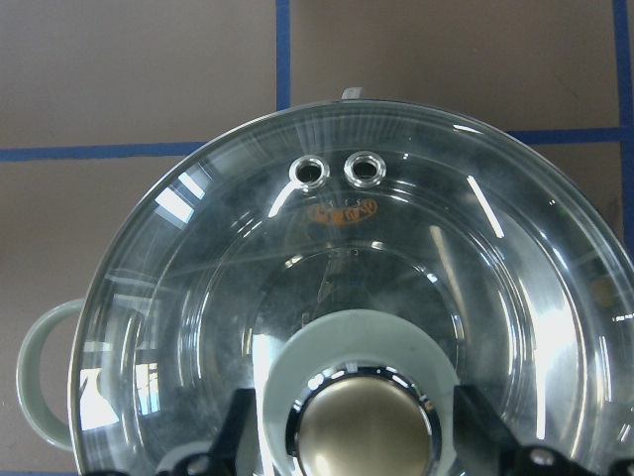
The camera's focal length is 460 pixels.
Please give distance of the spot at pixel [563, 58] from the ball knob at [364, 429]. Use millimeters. 307 mm
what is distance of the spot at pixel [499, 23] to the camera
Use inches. 12.8 in
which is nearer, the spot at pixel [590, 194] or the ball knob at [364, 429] the ball knob at [364, 429]
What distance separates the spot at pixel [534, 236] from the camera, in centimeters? 19.4 cm
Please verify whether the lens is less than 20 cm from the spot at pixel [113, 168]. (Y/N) N
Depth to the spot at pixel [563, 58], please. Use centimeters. 32.1 cm
